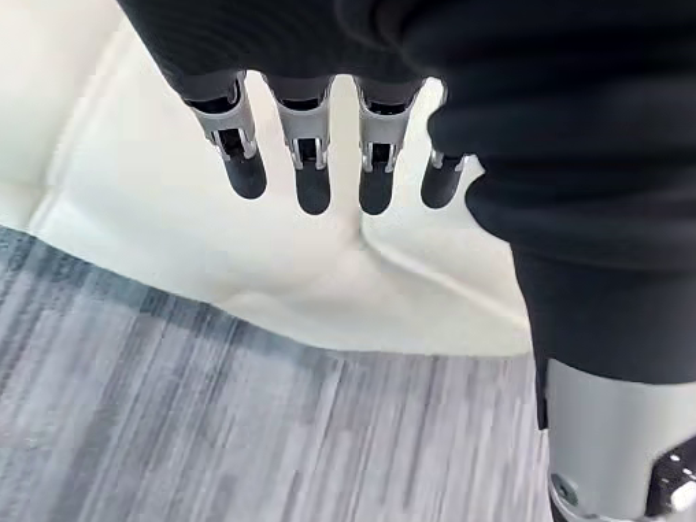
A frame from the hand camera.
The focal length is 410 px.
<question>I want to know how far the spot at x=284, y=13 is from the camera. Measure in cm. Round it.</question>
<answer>Roughly 7 cm from the viewpoint.</answer>
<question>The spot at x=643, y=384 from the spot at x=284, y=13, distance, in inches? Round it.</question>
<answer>Approximately 3 in.</answer>
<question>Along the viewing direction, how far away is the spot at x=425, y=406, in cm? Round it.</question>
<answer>About 88 cm.</answer>
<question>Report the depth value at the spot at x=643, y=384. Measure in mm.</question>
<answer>I'd estimate 70 mm.</answer>
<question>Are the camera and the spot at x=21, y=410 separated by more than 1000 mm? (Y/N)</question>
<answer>N</answer>
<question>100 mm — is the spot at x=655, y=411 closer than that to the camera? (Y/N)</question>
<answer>Y</answer>
